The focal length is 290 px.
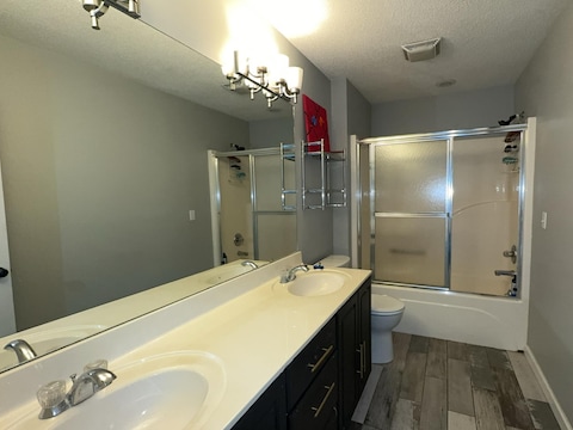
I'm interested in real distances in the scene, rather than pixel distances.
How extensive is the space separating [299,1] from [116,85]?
1.17 m

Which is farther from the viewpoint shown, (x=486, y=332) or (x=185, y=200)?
(x=486, y=332)

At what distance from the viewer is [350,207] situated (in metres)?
2.84

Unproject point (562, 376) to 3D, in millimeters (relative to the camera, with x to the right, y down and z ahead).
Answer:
(1617, 948, 1501)

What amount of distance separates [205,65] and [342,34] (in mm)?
1051

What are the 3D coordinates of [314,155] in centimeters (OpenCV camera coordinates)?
(25, -49, 242)

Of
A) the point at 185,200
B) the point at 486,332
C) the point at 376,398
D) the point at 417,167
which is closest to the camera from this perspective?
the point at 185,200

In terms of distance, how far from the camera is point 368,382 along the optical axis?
2.02 m

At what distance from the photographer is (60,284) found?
40.4 inches

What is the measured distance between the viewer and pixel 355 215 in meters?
2.88

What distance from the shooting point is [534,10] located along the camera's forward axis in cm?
158

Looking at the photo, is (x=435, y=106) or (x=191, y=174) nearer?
(x=191, y=174)

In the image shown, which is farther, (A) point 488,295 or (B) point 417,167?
(B) point 417,167

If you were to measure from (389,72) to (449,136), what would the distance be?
81cm

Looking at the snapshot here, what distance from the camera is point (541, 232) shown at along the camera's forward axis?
189 centimetres

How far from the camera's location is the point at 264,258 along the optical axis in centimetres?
189

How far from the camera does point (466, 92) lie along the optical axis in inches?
119

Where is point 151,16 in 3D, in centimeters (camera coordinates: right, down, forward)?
(-53, -80, 126)

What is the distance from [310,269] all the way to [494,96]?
9.11 feet

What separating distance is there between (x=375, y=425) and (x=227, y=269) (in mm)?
1254

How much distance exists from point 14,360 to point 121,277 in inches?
13.5

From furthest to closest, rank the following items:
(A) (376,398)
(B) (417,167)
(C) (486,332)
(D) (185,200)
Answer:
(B) (417,167) → (C) (486,332) → (A) (376,398) → (D) (185,200)

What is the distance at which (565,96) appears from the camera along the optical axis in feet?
4.95
